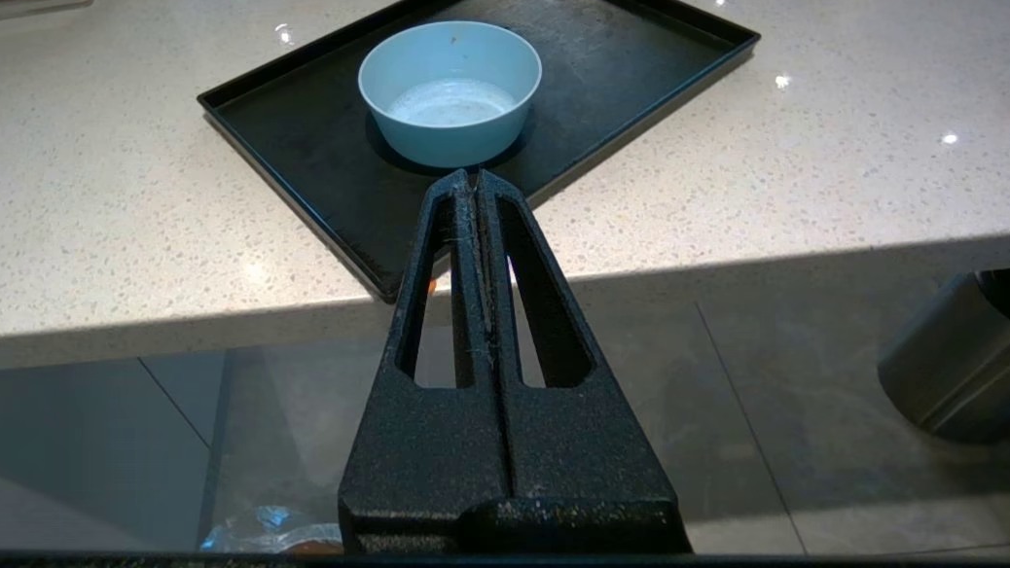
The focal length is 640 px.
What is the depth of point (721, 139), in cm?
41.8
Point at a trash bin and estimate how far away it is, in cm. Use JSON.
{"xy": [959, 365], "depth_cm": 99.9}
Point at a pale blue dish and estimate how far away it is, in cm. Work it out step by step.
Position in the image: (450, 75)
Endpoints: (362, 94), (531, 94)
Apparent span = 531 - 362 = 169 px
Physical span ≈ 11.4 cm
Depth = focal length * physical span / apparent span = 640 * 11.4 / 169 = 43.2 cm
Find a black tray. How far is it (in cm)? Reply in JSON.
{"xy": [635, 51], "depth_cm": 48.2}
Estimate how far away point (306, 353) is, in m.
1.237
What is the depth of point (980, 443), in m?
1.052
